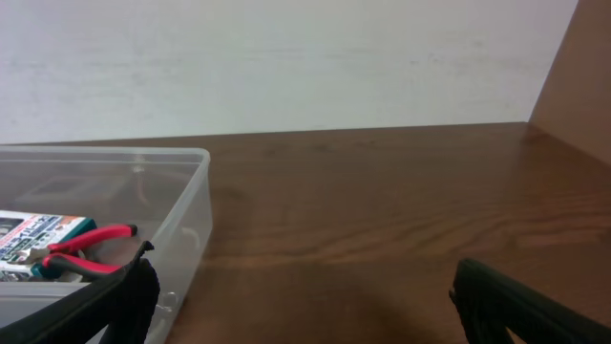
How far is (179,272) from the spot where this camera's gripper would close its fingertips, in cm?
21.2

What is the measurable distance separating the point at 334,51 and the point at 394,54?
11.2cm

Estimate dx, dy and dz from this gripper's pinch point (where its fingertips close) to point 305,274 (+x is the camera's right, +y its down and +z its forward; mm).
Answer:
(3, 70, 218)

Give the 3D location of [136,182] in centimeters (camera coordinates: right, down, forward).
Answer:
(-19.8, 1.5, 36.9)

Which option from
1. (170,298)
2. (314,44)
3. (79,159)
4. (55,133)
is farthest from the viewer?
(55,133)

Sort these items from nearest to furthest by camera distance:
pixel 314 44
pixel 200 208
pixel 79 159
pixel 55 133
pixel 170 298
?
1. pixel 170 298
2. pixel 200 208
3. pixel 79 159
4. pixel 314 44
5. pixel 55 133

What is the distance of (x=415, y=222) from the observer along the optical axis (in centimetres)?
38.1

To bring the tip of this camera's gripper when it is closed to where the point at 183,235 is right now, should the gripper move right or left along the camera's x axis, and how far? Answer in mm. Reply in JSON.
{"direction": "left", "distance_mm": 103}

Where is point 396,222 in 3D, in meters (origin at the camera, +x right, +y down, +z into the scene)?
(0.116, 0.063, 0.381)

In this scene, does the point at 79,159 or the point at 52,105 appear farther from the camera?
the point at 52,105

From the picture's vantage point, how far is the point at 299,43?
0.54m

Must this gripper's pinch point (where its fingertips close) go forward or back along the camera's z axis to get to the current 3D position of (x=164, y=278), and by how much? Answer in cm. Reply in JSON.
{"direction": "forward", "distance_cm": 14.2}

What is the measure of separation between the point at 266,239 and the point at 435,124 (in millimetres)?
464

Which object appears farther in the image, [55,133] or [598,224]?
[55,133]

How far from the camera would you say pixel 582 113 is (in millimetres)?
540

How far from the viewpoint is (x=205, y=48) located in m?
0.53

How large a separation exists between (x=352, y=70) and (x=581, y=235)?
1.348 feet

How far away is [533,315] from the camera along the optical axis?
6.3 cm

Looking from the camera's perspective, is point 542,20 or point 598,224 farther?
point 542,20

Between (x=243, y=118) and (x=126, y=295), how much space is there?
544 mm

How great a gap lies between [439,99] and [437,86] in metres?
0.03

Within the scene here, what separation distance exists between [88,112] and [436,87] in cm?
66.4

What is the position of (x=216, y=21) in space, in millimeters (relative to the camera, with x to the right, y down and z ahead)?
(-144, -248, 512)

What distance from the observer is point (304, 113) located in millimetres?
609

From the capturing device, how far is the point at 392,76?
0.59 m

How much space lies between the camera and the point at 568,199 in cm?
41.8

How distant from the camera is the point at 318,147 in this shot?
0.56 meters
